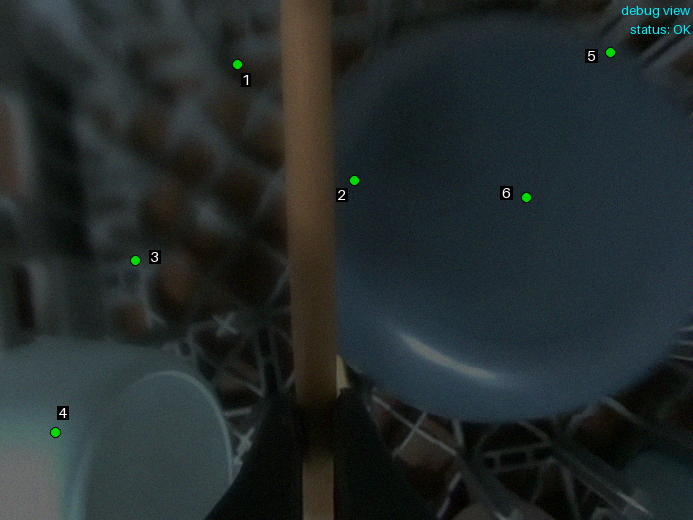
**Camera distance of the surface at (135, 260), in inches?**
The surface at (135, 260) sits 11.5 in from the camera.

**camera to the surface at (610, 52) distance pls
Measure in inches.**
The surface at (610, 52) has a depth from the camera of 7.9 in.

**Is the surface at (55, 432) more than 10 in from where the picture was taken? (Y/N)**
N

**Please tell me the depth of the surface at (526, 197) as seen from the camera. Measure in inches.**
The distance between the lens and the surface at (526, 197) is 7.6 in.

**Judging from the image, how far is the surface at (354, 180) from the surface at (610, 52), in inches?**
Taking depth into account, the surface at (354, 180) and the surface at (610, 52) are 4.8 in apart.

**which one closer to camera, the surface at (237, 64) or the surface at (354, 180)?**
The surface at (237, 64) and the surface at (354, 180) differ in depth, and the closer of them is the surface at (354, 180).

